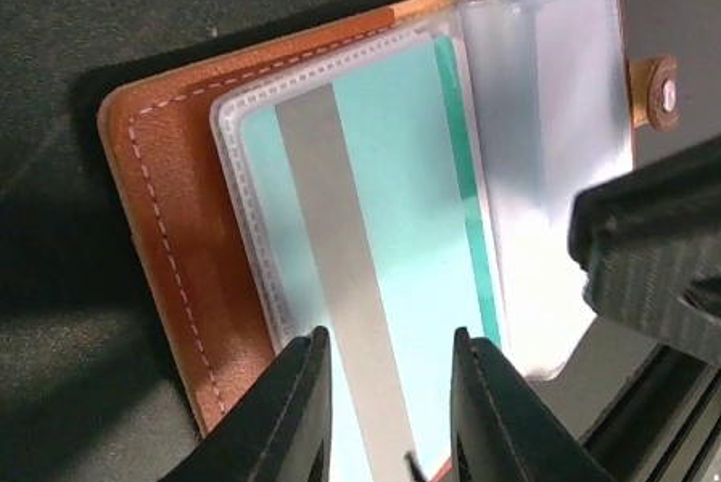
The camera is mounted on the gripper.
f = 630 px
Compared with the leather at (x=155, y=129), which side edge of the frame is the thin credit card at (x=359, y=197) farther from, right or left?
Left
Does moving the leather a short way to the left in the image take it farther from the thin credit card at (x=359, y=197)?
Yes
